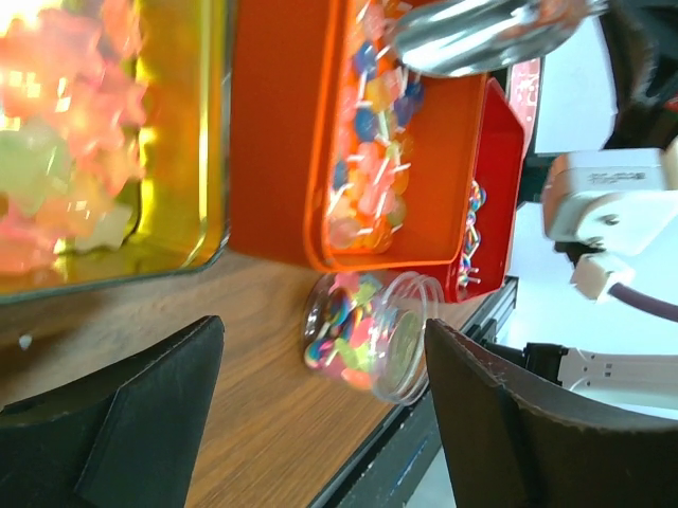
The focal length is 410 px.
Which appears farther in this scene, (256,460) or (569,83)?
(569,83)

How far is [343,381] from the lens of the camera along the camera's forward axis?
10.15 inches

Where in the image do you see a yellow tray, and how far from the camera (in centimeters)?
(201, 159), 13.2 centimeters

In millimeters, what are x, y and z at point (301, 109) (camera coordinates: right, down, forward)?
(-18, -59, 165)

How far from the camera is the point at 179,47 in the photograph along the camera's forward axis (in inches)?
5.29

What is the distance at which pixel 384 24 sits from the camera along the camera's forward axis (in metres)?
0.271

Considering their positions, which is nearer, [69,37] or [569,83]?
[69,37]

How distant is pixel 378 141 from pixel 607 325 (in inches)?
29.14

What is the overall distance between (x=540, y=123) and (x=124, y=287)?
0.804 m

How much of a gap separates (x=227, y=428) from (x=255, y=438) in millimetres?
28

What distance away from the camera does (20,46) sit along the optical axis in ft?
0.372

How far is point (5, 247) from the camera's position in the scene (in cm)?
10.9

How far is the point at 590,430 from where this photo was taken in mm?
51

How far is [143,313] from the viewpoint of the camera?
6.55 inches

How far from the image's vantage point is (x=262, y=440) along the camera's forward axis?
243 mm

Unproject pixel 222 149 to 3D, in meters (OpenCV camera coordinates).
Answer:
(-0.038, -0.034, 0.128)

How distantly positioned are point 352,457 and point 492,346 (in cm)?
37.0

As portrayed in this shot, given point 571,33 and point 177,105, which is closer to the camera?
point 177,105
